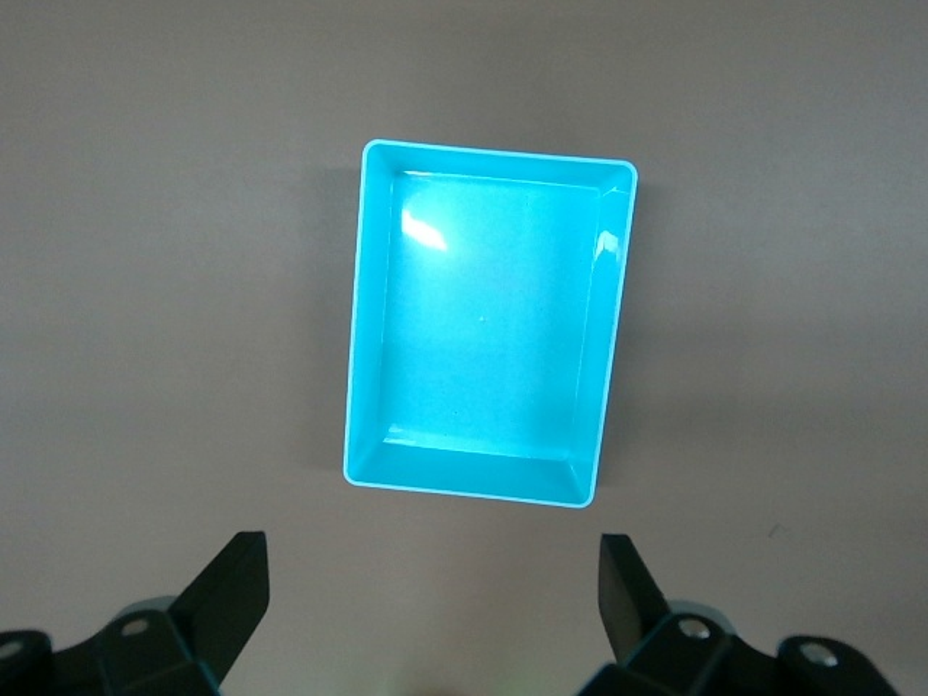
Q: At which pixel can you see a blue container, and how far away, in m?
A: x=354, y=363, 0.529 m
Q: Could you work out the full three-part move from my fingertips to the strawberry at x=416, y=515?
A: Not in frame.
